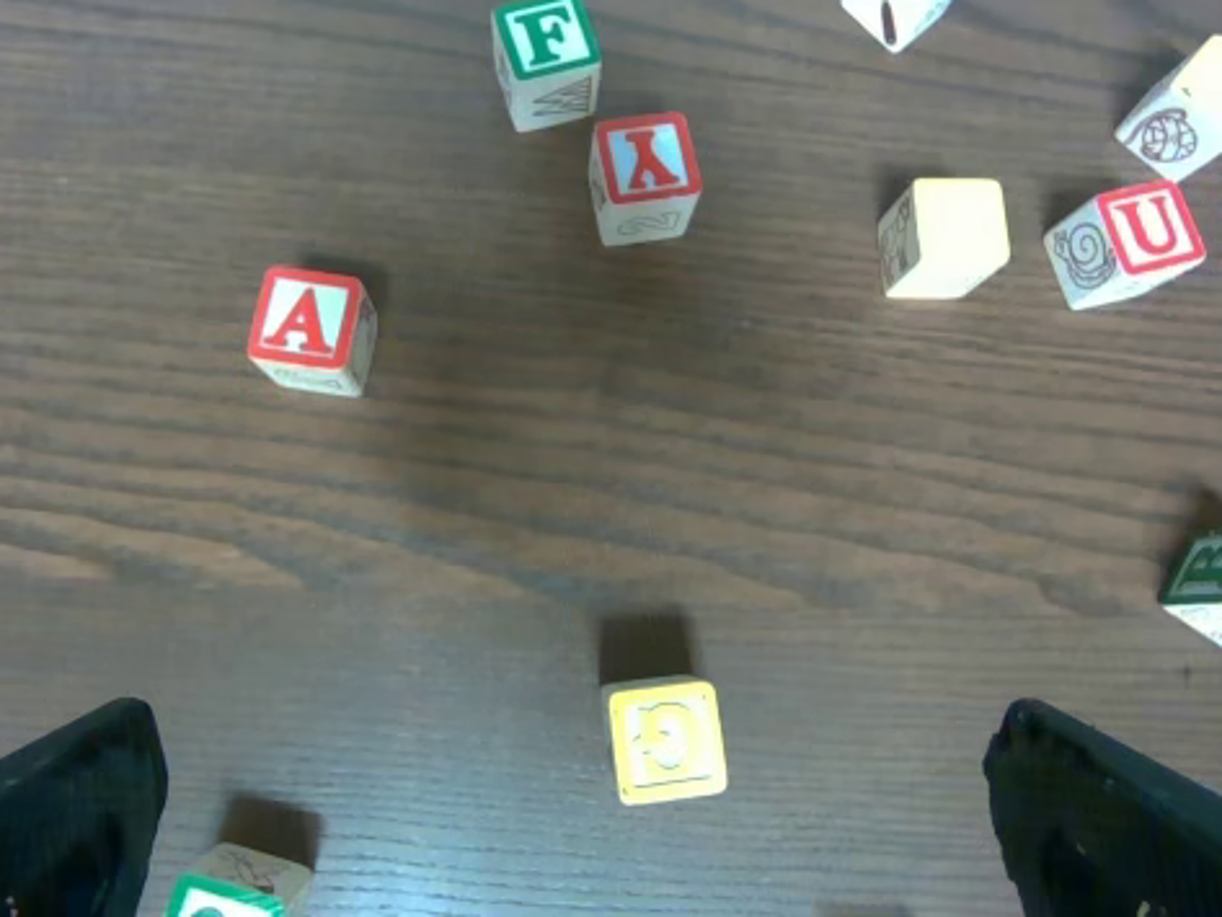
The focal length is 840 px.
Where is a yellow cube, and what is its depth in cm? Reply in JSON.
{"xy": [662, 709], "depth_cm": 23.3}
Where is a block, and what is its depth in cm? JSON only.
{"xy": [1202, 107], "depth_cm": 28.1}
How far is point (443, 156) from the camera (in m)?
0.296
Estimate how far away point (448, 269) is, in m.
0.287
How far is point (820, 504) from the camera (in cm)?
27.8
